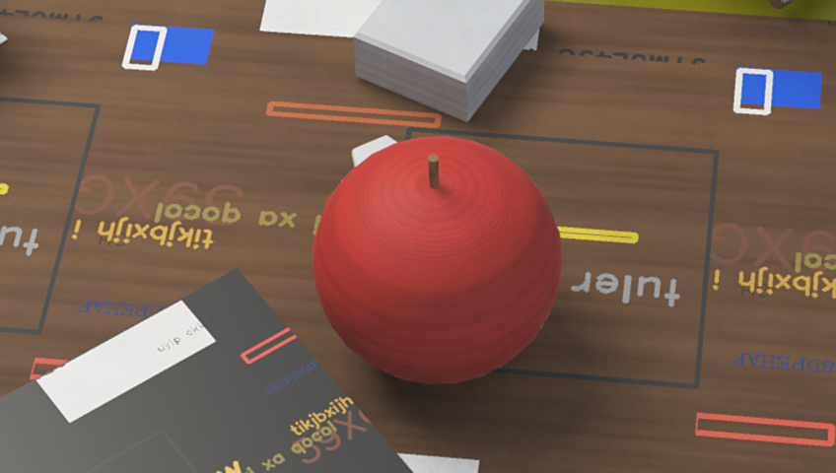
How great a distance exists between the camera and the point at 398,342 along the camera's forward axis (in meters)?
0.737

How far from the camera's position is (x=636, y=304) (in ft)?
2.576

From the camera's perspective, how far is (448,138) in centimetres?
75.6

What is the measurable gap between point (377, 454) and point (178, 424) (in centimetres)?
5.0

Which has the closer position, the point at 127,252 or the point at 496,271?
the point at 496,271

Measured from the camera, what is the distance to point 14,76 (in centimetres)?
84.4

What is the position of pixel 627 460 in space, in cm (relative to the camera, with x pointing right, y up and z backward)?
(5.3, -5.6, -75.4)

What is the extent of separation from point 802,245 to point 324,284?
13.5cm

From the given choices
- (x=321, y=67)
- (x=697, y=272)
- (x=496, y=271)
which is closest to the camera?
(x=496, y=271)

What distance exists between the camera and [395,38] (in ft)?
2.702

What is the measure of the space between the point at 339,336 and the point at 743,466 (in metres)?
0.107

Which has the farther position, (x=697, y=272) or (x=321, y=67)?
(x=321, y=67)

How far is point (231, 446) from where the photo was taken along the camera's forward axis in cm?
72.7

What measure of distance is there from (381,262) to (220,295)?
0.049 m

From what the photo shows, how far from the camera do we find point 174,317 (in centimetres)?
75.3

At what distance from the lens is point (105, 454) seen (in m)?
0.727

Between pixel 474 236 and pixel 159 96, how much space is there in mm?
143

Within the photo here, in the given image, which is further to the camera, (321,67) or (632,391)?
(321,67)

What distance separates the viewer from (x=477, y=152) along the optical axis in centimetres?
74.9

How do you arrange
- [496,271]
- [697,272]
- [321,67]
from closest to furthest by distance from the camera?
[496,271], [697,272], [321,67]

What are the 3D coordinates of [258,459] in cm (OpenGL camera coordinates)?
(-3.8, -5.4, -72.4)

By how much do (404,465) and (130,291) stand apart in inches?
4.33

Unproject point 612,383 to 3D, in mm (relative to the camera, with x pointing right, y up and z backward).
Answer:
(50, -38, -769)
